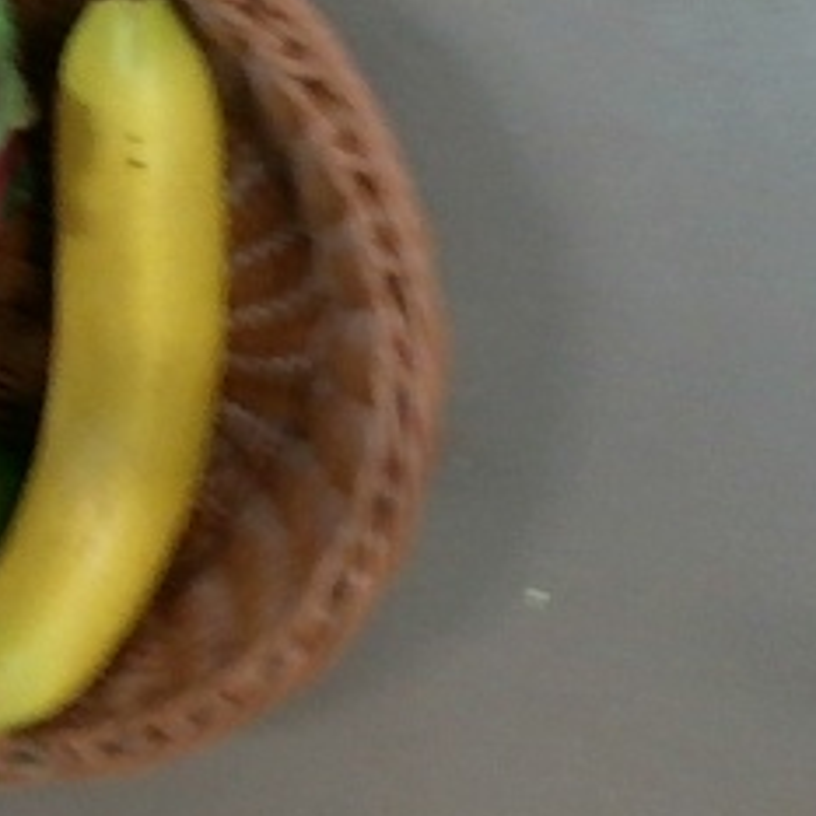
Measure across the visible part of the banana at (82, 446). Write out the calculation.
Actual size ≈ 17.8 cm
Opposite edges: (6, 733), (192, 36)
Apparent size = sqrt((192 - 6)^2 + (733 - 36)^2) = 721 px
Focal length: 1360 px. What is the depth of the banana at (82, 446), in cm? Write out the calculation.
Distance = focal length * actual size / apparent size = 1360 * 17.8 / 721 = 33.6 cm
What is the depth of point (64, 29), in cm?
32.4
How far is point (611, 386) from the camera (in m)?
0.39
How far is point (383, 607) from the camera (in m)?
0.41
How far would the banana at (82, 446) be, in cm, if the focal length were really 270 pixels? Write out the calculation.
Distance = focal length * actual size / apparent size = 270 * 17.8 / 721 = 6.7 cm
